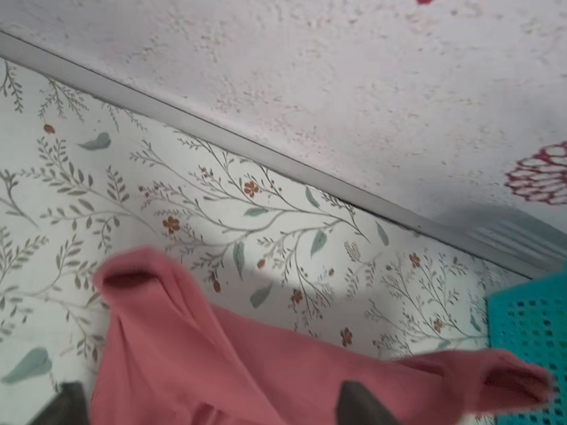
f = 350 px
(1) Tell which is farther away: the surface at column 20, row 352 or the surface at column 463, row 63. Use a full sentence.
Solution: Of the surface at column 20, row 352 and the surface at column 463, row 63, the camera is farther from the surface at column 463, row 63.
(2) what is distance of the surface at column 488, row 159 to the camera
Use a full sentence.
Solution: The camera sees the surface at column 488, row 159 at a depth of 0.417 metres.
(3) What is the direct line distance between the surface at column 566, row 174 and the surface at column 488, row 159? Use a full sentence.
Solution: The surface at column 488, row 159 lies at a distance from the surface at column 566, row 174 of about 0.085 metres.
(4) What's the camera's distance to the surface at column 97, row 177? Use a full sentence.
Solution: The surface at column 97, row 177 has a depth from the camera of 0.270 metres.
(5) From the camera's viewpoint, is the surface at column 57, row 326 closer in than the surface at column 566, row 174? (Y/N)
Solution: Y
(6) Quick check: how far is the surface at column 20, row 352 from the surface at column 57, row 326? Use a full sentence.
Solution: The segment joining the surface at column 20, row 352 and the surface at column 57, row 326 has a length of 0.027 metres.
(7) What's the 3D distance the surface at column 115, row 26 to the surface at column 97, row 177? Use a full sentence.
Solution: The Euclidean distance from the surface at column 115, row 26 to the surface at column 97, row 177 measures 0.117 metres.
